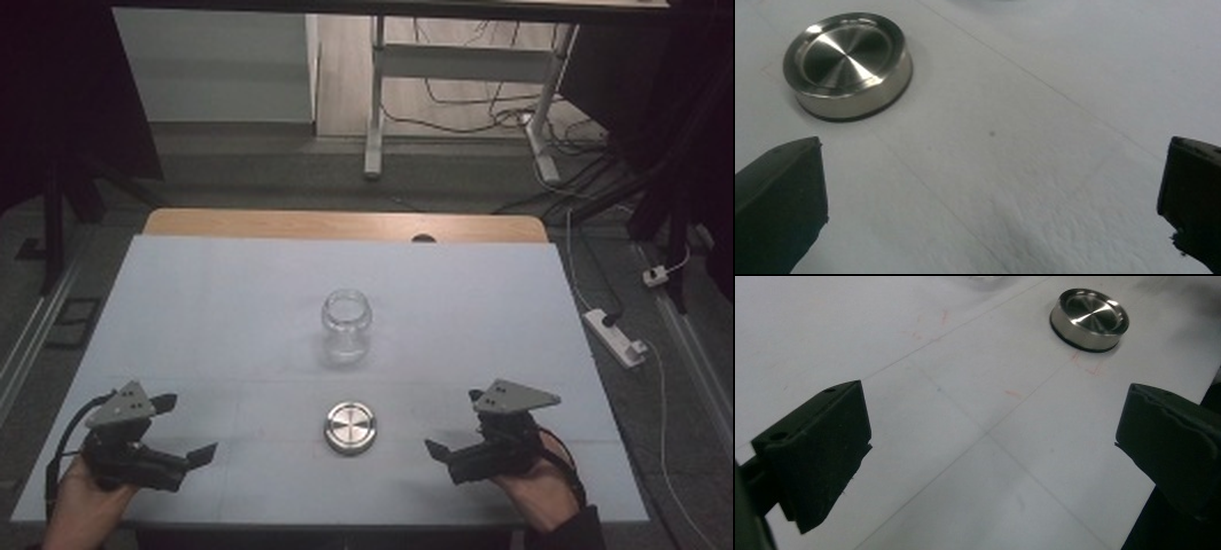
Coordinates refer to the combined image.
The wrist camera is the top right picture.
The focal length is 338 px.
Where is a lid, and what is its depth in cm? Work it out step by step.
Position in the image: (848, 62)
Edge pixels: (790, 84), (905, 49)
Size in pixels = √((905 - 790)² + (84 - 49)²) = 120 px
Actual size ≈ 6.6 cm
Depth = focal length · actual size / size in pixels = 338 · 6.6 / 120 = 18.6 cm
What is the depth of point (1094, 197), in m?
0.158
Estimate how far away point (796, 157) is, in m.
0.075
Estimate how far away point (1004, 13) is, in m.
0.238
